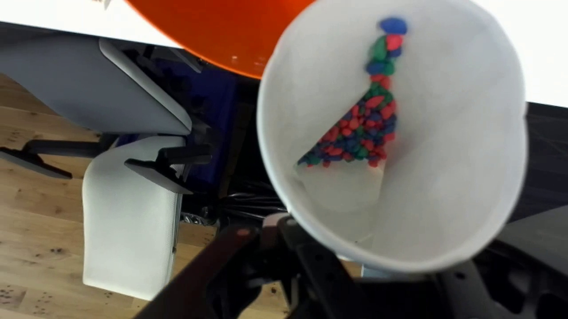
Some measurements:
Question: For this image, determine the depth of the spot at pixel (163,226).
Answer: 102.9 cm

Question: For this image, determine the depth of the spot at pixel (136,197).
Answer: 106.6 cm

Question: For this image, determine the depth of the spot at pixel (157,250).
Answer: 103.8 cm

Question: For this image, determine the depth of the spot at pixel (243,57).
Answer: 22.8 cm

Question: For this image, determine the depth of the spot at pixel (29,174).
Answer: 169.2 cm

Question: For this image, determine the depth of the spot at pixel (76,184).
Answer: 166.4 cm

